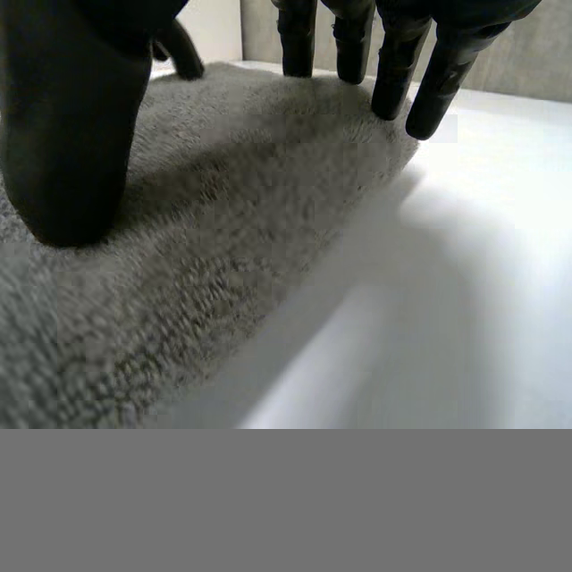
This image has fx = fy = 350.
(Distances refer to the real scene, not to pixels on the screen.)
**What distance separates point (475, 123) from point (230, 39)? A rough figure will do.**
It's about 633 mm.

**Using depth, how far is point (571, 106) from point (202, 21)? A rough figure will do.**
Approximately 705 mm.

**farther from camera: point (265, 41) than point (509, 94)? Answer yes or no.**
Yes.

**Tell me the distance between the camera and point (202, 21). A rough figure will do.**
About 778 mm from the camera.

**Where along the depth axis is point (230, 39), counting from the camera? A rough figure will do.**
I'd estimate 848 mm.

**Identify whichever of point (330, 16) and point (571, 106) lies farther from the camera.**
Point (330, 16), by depth.

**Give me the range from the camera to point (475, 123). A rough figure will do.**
I'd estimate 432 mm.

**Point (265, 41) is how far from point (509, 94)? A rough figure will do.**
Approximately 543 mm.

